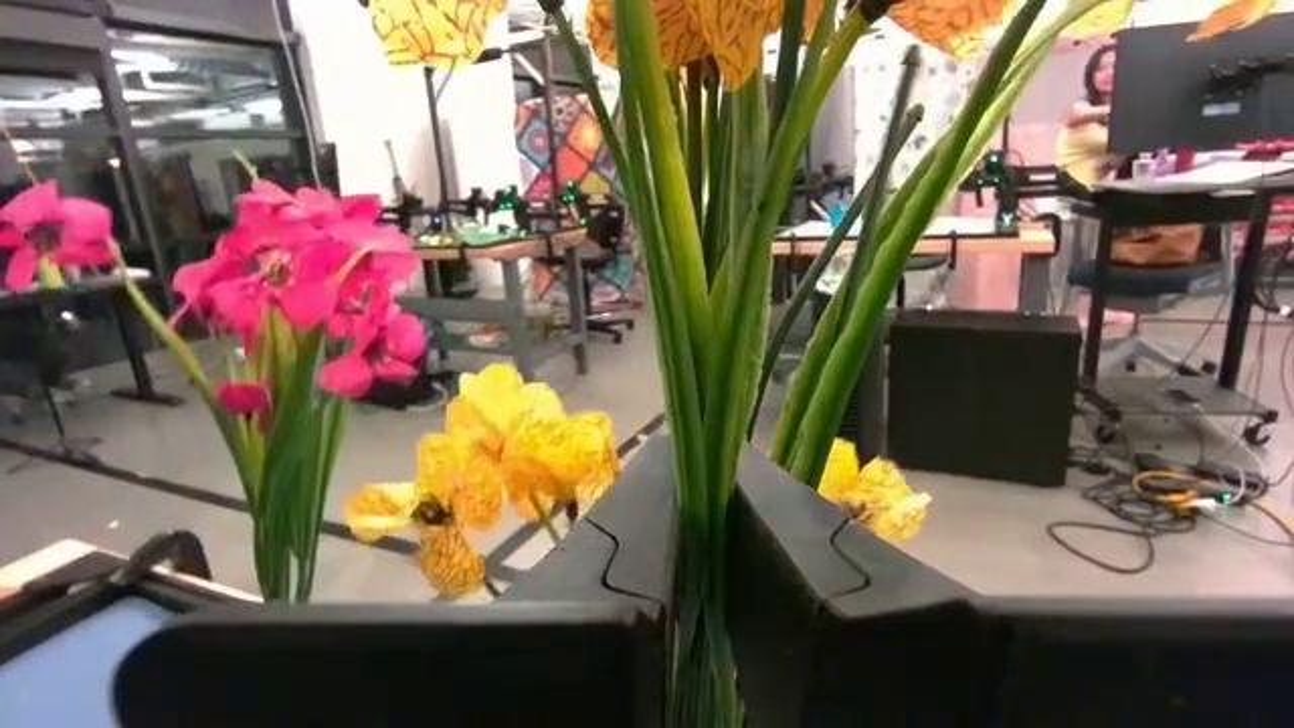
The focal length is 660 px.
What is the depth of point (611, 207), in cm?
408.2
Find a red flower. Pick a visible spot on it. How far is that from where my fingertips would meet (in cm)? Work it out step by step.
Where the fingertips would meet: pixel (711, 472), depth ≈ 10.9 cm
Red flower: pixel (389, 342), depth ≈ 22.3 cm
Ahead = object depth - fingertip depth = 22.3 - 10.9 = 11.4 cm
Right of the fingertips ≈ -9.8 cm
Down from the fingertips ≈ -2.4 cm
Total distance = √(ahead² + right² + down²) = √(11.4² + (-9.8)² + (-2.4)²) = 15.2 cm
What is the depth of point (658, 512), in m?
0.08
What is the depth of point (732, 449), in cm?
9.2
